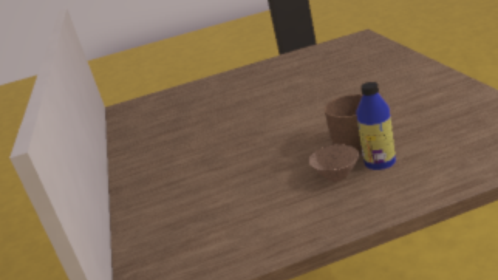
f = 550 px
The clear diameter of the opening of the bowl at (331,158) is 3.5 in.
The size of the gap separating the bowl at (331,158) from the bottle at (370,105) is 0.5 in.
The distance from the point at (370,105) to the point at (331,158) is 5.4 in.
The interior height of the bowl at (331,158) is 1.4 in.
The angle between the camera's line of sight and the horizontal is 26 deg.
